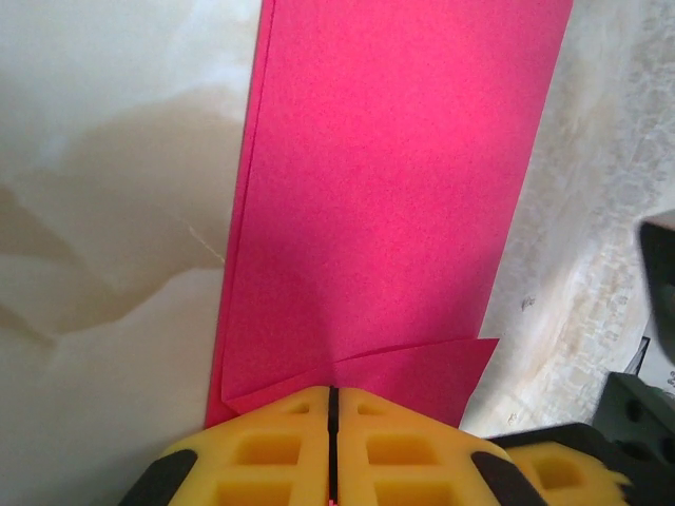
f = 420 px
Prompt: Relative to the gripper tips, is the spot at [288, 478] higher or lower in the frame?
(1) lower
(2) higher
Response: (1)

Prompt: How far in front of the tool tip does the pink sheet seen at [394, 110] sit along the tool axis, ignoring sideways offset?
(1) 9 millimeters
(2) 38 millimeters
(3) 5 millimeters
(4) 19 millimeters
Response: (4)

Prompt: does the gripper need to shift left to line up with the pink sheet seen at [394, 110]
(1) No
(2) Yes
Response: (1)

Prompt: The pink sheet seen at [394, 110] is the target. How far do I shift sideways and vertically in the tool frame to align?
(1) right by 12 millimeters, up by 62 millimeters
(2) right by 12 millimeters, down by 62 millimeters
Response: (1)

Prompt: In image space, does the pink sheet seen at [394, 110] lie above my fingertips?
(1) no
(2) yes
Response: (2)

